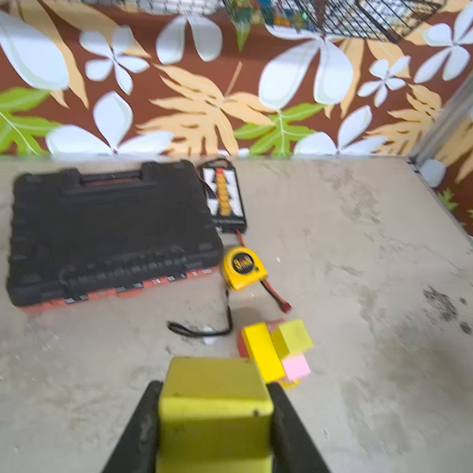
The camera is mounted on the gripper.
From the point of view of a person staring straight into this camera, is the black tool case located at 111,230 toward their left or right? right
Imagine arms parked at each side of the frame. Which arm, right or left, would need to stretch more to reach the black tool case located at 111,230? right
